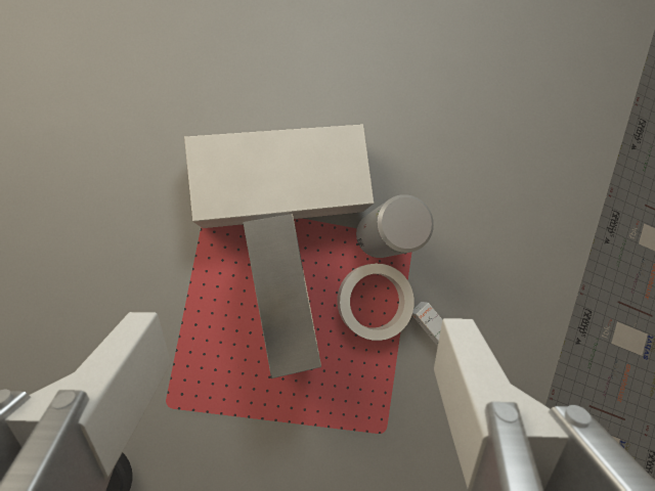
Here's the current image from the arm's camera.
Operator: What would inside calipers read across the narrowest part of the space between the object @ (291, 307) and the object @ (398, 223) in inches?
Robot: 3.5
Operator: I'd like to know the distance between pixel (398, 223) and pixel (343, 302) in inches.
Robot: 5.6
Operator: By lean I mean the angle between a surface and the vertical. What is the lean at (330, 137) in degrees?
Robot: 90
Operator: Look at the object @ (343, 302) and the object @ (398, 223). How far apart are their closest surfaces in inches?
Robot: 0.4
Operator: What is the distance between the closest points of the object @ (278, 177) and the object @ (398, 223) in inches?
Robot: 0.3
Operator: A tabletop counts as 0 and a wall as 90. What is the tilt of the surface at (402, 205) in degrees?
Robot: 0
